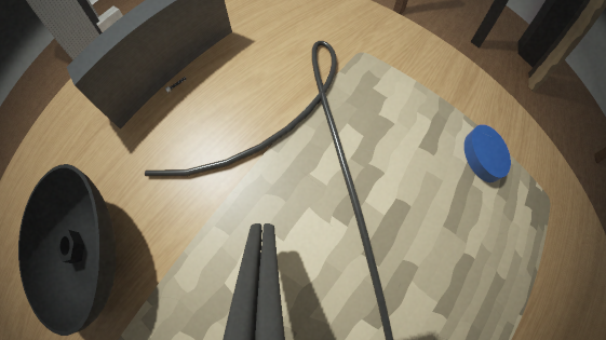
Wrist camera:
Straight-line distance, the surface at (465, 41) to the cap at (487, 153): 77.4 inches.
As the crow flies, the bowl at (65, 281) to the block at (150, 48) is 8.7 inches.
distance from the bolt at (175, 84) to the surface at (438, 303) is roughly 11.0 inches
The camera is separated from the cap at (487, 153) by 6.1 inches.
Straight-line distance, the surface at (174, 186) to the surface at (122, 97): 3.9 inches.
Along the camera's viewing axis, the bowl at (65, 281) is 4.4 inches out.
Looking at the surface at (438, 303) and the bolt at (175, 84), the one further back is the bolt at (175, 84).
